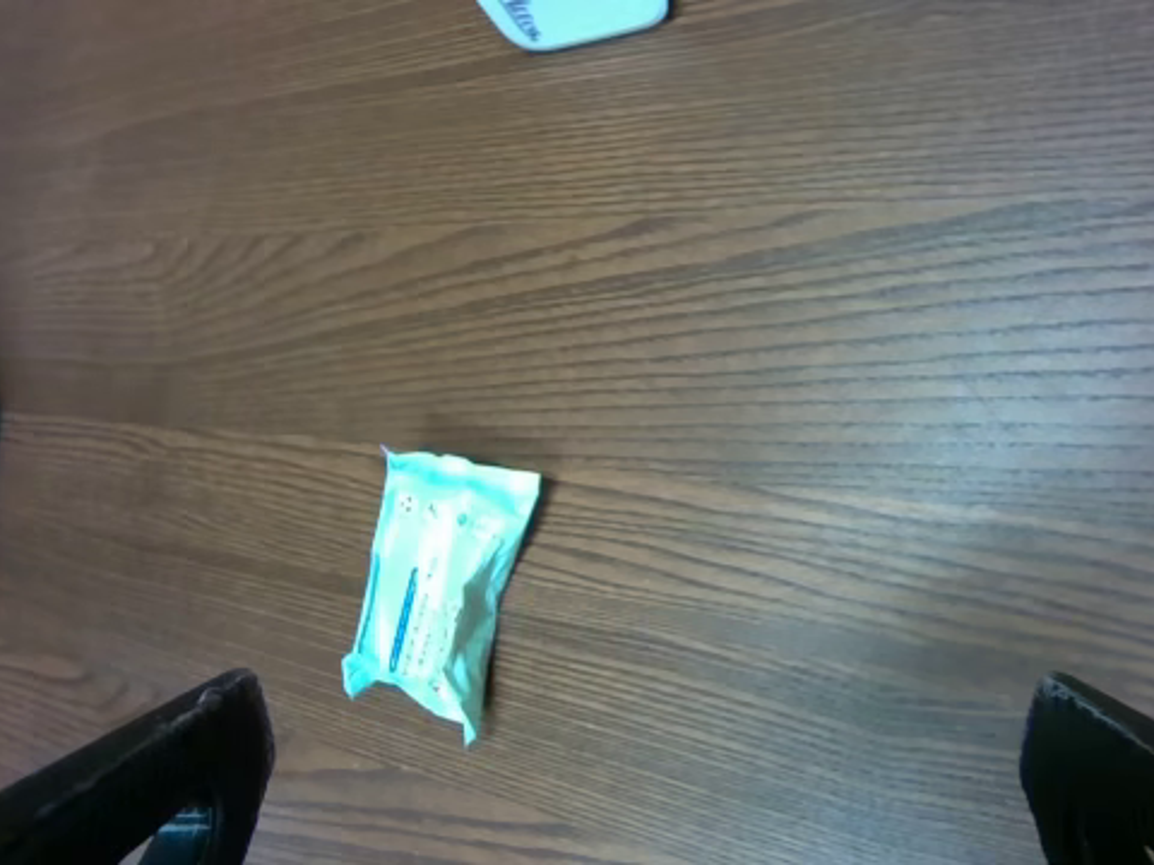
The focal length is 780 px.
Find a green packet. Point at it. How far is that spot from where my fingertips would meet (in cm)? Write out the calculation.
Where the fingertips would meet: pixel (640, 714), depth ~ 9.5 cm
Green packet: pixel (460, 505), depth ~ 36.8 cm
Ahead = object depth - fingertip depth = 36.8 - 9.5 = 27.3 cm
Right of the fingertips ~ -8.5 cm
Down from the fingertips ~ 0.2 cm
Distance = sqrt(ahead**2 + right**2 + down**2) = sqrt(27.3**2 + (-8.5)**2 + 0.2**2) = 28.6 cm
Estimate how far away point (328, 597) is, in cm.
42.6
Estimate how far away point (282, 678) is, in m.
0.435
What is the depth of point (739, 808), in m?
0.325
